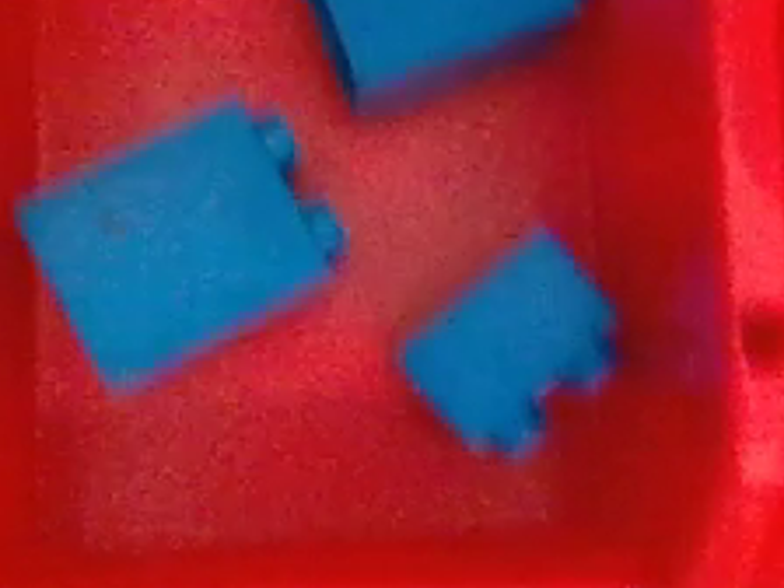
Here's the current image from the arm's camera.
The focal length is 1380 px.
> If this photo were rotated 180 degrees, which side would the blue block near column 173, row 246 be on, right or left?
[a] right
[b] left
[a]
> If the left half of the photo were blacked out, could you still see the blue block near column 173, row 246?
[a] yes
[b] no
[b]
